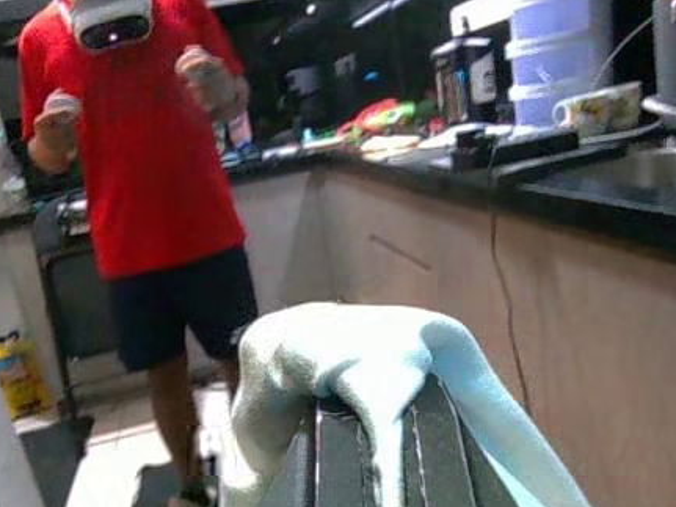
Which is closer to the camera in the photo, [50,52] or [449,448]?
[449,448]

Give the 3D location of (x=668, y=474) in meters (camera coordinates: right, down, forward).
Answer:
(0.414, 0.278, 0.823)

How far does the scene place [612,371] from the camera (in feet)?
2.960

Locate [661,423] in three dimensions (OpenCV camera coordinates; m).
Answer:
(0.400, 0.211, 0.818)

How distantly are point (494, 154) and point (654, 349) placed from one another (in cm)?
41.1

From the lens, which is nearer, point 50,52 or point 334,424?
point 334,424

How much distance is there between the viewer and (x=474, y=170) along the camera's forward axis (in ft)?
3.749

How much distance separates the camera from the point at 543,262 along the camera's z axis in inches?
40.10

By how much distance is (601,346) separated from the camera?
91.7 cm

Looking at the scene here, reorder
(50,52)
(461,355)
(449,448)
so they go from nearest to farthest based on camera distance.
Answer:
1. (449,448)
2. (461,355)
3. (50,52)

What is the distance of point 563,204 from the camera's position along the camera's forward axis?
3.017 ft

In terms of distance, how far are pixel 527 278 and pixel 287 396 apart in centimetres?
103.1

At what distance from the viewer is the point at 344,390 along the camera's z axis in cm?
8.9

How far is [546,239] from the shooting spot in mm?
1001

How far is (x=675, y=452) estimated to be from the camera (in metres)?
0.805

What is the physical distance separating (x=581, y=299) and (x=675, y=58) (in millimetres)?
601

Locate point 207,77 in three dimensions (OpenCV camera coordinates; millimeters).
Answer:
(-252, -337, 1261)

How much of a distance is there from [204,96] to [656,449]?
992mm

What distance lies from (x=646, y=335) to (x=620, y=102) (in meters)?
0.733

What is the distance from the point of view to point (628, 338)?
0.853 m

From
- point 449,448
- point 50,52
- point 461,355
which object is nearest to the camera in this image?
point 449,448
